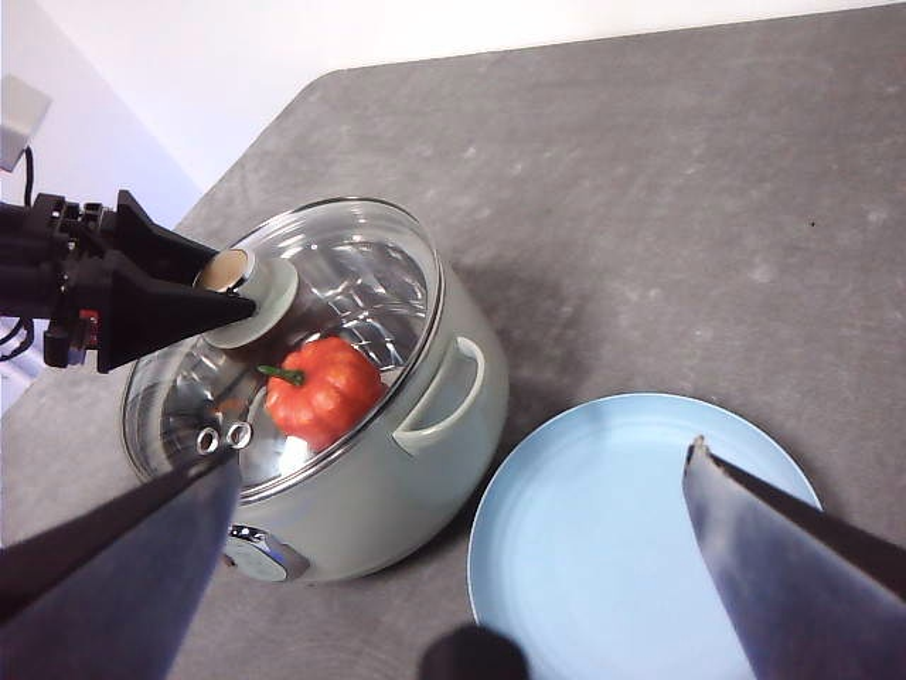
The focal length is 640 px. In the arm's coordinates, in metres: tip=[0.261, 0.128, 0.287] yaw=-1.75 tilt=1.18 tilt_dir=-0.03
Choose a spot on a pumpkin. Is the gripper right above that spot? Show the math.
Pumpkin: at (323, 390)
Spot straight below the gripper: below the picture
Offset right in the picture ≈ -0.158 m
Offset up in the picture ≈ 0.197 m
Picture right, in the arm's axes = (cos(yaw), sin(yaw)) = (cos(-1.75), sin(-1.75)) = (-0.178, -0.984)
Picture up, in the arm's axes = (-sin(yaw), cos(yaw)) = (0.984, -0.178)
Move = offset right · picture right + offset up · picture up = -0.158 · (-0.178, -0.984) + 0.197 · (0.984, -0.178) = (0.222, 0.120) m
New position = tip + move = (0.261, 0.128) + (0.222, 0.120) = (0.483, 0.248) m
Length of the move = √(0.222² + 0.120²) = 0.252 m
Lined up (within 0.02 m)? 0.252 ≥ 0.02, so no
